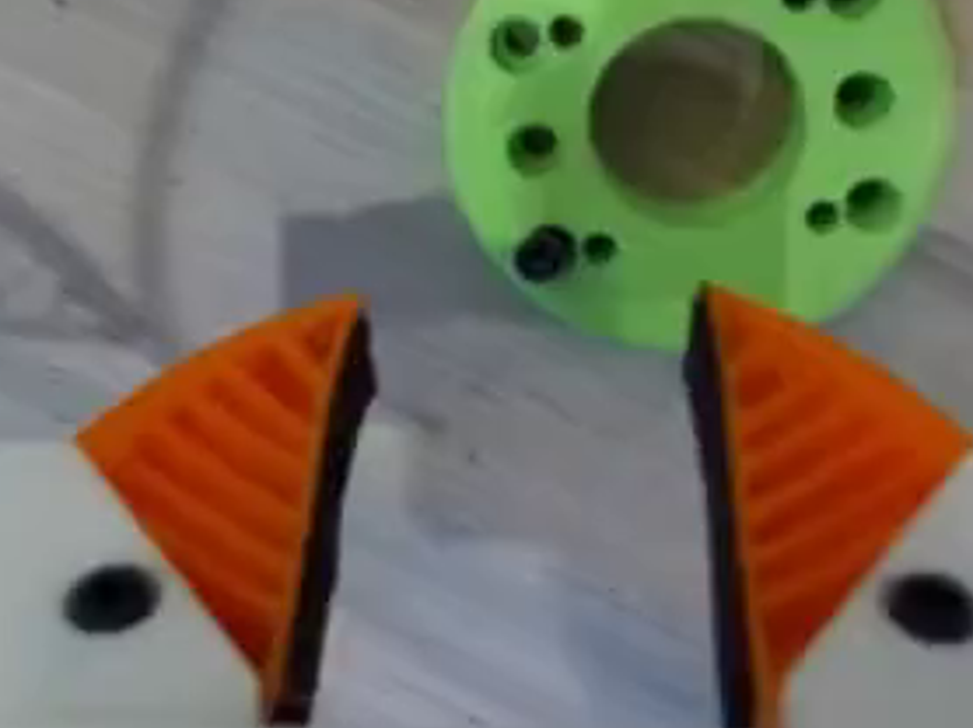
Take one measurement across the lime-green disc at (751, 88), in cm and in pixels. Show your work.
Physical size ≈ 8.8 cm
Edges: (449, 152), (945, 48)
Size in pixels = √((945 − 449)² + (152 − 48)²) = 507 px
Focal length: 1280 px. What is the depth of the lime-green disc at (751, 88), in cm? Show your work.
Depth = focal length × physical size ÷ size in pixels = 1280 × 8.8 ÷ 507 = 22.2 cm
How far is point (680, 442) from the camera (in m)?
0.27
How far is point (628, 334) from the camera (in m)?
0.24
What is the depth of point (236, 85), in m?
0.25
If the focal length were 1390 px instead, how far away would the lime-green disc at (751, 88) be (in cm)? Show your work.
Depth = focal length × physical size ÷ size in pixels = 1390 × 8.8 ÷ 507 = 24.1 cm
